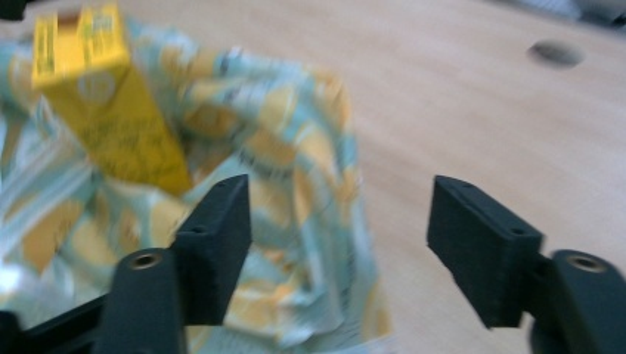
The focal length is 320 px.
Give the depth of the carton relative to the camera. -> around 15.6 cm
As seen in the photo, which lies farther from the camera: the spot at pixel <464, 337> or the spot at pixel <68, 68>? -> the spot at pixel <464, 337>
